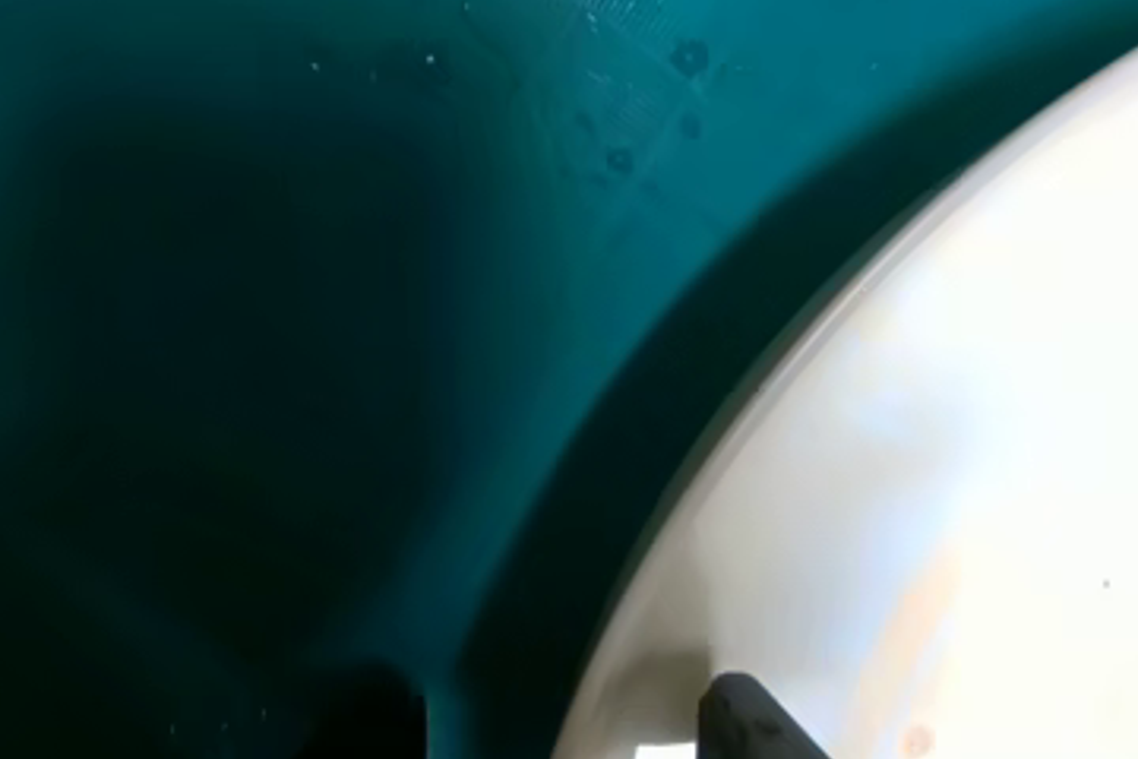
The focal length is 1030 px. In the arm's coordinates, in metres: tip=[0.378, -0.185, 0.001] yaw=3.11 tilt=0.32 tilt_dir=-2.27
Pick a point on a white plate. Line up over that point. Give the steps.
White plate: pixel (1114, 532)
Spot straight below the gripper: (549, 712)
Error right in the image: about 0.061 m
Error up in the image: about 0.013 m
Image right, in the arm's axes = (cos(yaw), sin(yaw)) = (cos(3.11), sin(3.11)) = (-1.000, 0.032)
Image up, in the arm's axes = (-sin(yaw), cos(yaw)) = (-0.032, -1.000)
Move = error right * image right + error up * image up = 0.061 * (-1.000, 0.032) + 0.013 * (-0.032, -1.000) = (-0.061, -0.011) m
Target = tip + move = (0.378, -0.185) + (-0.061, -0.011) = (0.317, -0.196) m
Length of the move = sqrt((-0.061)^2 + (-0.011)^2) = 0.062 m
Lined up to begin with (within 0.02 m)? 0.062 >= 0.02, so no
